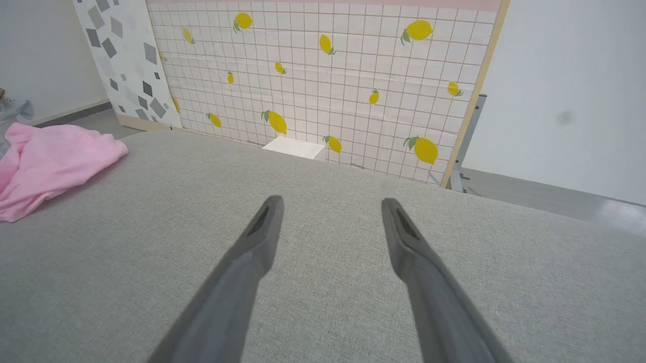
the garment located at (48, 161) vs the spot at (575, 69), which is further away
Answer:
The spot at (575, 69).
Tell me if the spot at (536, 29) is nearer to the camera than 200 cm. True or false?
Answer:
True.
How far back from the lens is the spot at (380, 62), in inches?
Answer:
30.3 in.
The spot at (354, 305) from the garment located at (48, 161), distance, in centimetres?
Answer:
45.2 cm.
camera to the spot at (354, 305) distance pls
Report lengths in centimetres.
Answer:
22.1 cm.
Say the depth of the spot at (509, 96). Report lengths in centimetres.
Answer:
82.3 cm.
